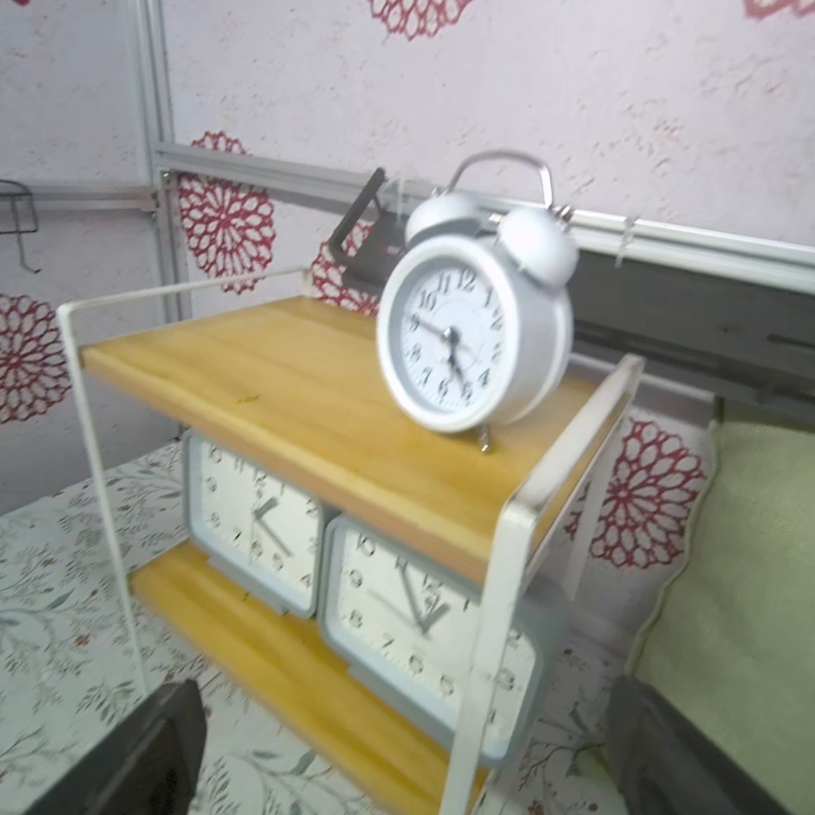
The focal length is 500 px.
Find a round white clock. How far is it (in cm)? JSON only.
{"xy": [476, 306], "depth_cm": 22.2}
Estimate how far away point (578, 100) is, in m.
0.45
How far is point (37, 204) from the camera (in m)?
0.64
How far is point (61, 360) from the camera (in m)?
0.75
